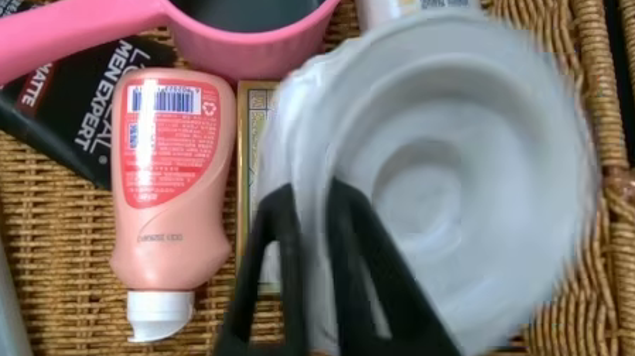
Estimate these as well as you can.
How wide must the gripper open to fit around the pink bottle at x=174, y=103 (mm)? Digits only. 44
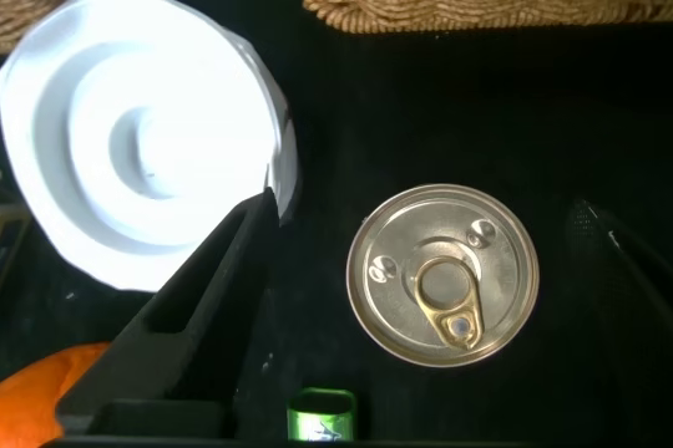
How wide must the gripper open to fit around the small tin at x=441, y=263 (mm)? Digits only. 66
